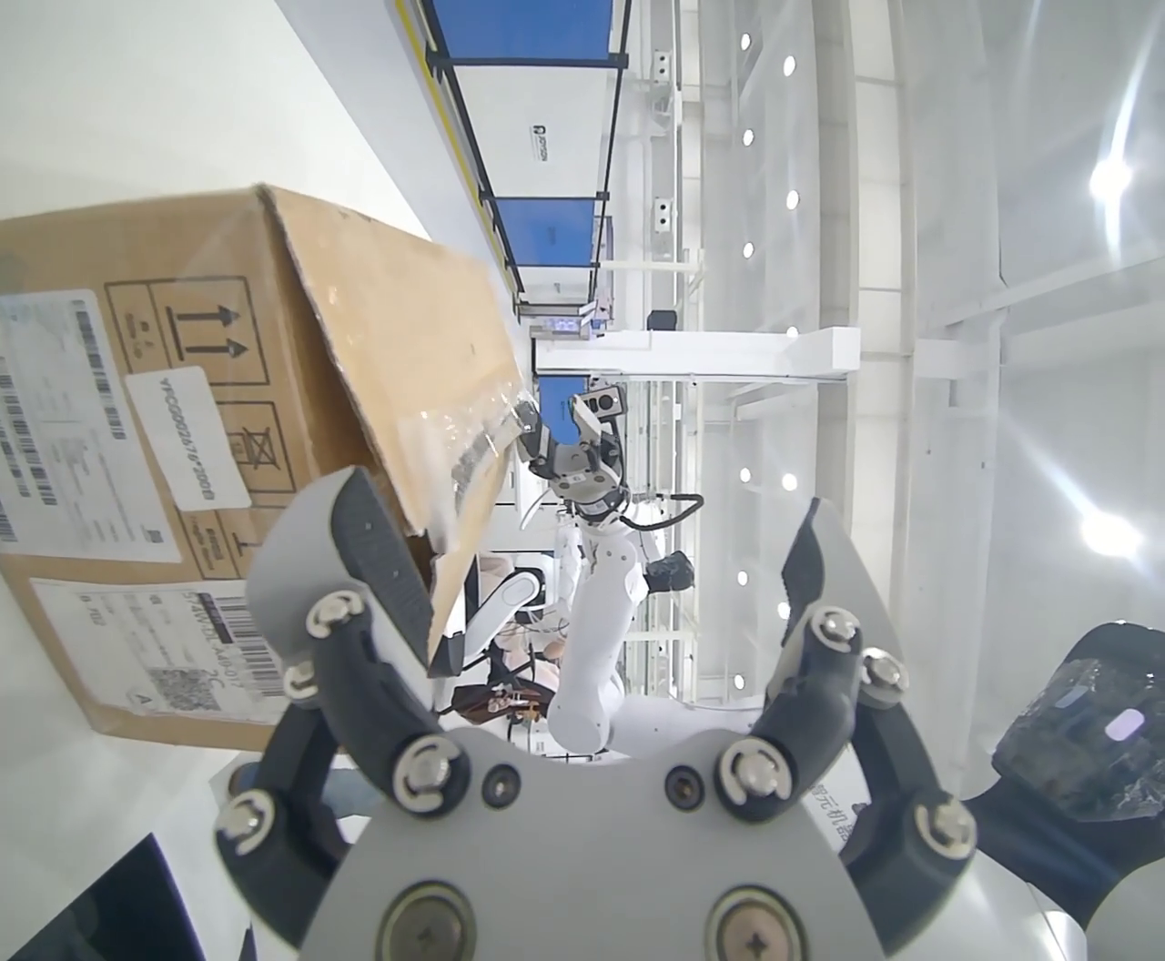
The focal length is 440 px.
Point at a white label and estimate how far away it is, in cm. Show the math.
Pixel: (176, 405)
Opposite edges: (163, 372), (212, 508)
Span in the image = sqrt((212 - 163)**2 + (508 - 372)**2) = 145 px
True span ~ 4.9 cm
Distance = focal length * true span / span in the image = 440 * 4.9 / 145 = 14.9 cm
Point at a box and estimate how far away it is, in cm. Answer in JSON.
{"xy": [196, 359], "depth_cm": 13.0}
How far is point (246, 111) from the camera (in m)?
0.296
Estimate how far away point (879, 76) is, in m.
4.213
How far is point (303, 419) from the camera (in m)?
0.141
